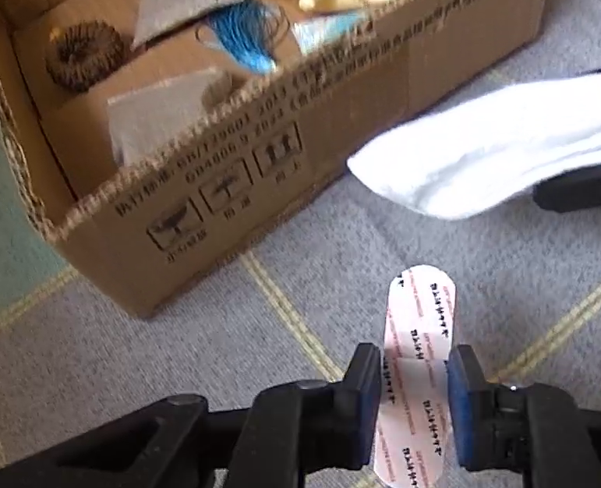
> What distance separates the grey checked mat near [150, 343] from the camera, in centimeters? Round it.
24 cm.
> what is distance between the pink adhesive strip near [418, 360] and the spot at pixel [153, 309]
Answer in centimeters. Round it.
13 cm.
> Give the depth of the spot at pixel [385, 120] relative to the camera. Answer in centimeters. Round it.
26 cm.
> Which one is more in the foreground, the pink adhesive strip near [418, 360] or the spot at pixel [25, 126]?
The pink adhesive strip near [418, 360].
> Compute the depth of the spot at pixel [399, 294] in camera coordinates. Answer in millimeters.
171 mm.
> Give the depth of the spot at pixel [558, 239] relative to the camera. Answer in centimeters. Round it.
23 cm.
